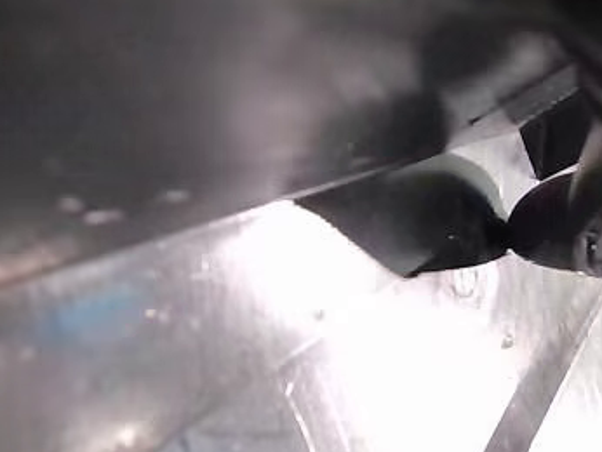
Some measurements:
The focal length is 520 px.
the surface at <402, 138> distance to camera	4.3 inches.
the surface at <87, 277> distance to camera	4.5 inches.
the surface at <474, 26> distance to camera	3.1 inches.
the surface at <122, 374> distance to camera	4.3 inches.
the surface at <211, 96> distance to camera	3.1 inches.
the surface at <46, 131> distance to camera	3.2 inches.
